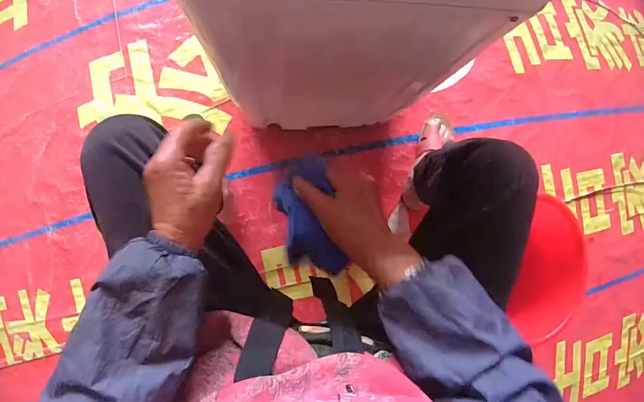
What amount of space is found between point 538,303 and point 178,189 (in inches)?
29.05

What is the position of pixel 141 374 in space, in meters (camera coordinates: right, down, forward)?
(-0.145, 0.141, 0.288)

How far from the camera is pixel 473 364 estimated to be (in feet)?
1.00

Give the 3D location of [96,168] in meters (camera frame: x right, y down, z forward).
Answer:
(-0.268, -0.048, 0.439)

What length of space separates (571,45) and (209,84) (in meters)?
1.12

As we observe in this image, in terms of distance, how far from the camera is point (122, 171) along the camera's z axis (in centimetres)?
42.9

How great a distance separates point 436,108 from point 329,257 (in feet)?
2.29

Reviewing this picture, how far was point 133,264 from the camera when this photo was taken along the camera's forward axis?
0.989 feet

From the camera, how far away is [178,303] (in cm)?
31.1

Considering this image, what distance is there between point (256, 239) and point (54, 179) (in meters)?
0.56

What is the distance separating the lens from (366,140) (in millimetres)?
1025

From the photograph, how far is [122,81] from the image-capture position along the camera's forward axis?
0.93 m

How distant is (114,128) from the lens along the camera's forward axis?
1.466ft

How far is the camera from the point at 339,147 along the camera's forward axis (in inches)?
40.84

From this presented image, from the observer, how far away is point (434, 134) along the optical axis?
0.96 m

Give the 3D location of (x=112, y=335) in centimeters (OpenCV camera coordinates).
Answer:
(-16.9, 10.8, 28.7)
